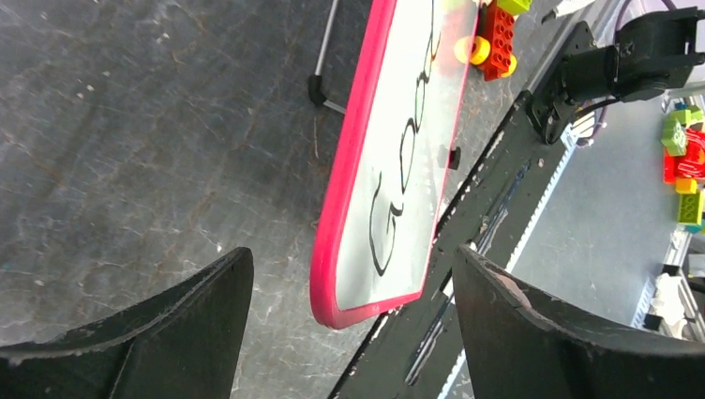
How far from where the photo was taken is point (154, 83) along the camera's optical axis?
27.4cm

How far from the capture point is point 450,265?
434 mm

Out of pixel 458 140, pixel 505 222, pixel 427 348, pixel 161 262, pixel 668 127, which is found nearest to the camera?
pixel 161 262

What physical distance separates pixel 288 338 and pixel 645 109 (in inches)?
29.21

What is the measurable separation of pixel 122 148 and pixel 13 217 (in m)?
0.070

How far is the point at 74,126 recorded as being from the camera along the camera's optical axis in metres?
0.249

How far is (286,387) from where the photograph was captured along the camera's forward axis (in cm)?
32.9

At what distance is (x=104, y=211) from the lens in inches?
10.16

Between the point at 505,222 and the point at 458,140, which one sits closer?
the point at 458,140

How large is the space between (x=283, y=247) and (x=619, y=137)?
60.6cm

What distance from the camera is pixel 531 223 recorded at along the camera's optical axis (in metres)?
0.515

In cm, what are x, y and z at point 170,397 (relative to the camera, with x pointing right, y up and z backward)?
(-3.9, -4.2, -8.5)

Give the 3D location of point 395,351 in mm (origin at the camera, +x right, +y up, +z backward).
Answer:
(41, -147, -390)

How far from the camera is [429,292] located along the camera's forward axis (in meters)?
0.418

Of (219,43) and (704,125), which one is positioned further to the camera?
(704,125)

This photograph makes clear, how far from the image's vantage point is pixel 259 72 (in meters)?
0.316

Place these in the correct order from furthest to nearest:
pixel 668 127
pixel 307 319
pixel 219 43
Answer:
pixel 668 127 → pixel 307 319 → pixel 219 43

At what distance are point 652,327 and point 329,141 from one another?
0.711m

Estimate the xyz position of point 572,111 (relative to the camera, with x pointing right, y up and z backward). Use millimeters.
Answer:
(303, 121, -555)

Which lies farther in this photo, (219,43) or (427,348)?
(427,348)

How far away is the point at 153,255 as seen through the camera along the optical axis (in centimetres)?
27.4

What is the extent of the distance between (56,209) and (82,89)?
0.248 feet

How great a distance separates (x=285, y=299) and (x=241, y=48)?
198 mm
